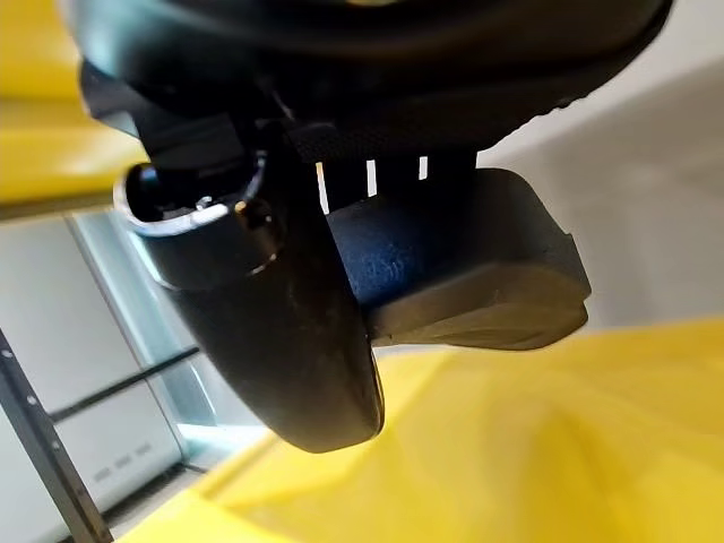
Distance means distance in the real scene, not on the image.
range the spot at (x=571, y=281) to the spot at (x=421, y=278): 4cm.
farther of the spot at (x=255, y=166) and the spot at (x=546, y=294): The spot at (x=546, y=294).
camera depth of the spot at (x=269, y=351): 6cm.
the spot at (x=255, y=166) distance from the spot at (x=269, y=351): 3cm.
